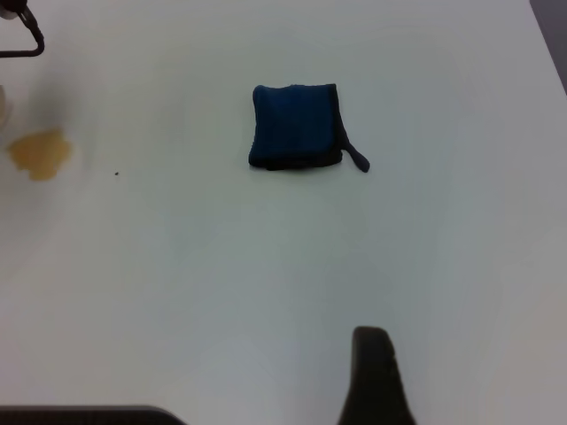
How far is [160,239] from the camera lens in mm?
541

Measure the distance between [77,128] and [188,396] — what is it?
33.6 cm

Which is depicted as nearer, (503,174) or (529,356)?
(529,356)

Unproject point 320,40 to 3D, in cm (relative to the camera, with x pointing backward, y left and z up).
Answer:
(-69.4, -5.3, 22.7)

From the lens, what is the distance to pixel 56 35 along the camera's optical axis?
70.4 cm

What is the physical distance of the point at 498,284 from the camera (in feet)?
1.68

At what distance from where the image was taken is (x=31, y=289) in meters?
0.52

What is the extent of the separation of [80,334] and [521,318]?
39.9 cm

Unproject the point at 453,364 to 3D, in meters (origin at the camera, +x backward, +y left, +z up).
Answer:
(-0.471, -0.151, -0.128)

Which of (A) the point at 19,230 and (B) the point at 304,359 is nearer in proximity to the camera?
(B) the point at 304,359

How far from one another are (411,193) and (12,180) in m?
0.42

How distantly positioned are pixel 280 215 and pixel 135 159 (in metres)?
0.17

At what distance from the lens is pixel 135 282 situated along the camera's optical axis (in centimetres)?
51.7

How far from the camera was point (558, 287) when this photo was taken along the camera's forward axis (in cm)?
50.8

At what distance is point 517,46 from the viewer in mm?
682

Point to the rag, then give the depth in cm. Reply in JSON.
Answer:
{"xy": [294, 127], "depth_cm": 59.8}

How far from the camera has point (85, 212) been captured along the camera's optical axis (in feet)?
1.83

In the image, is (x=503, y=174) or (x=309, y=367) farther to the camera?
(x=503, y=174)
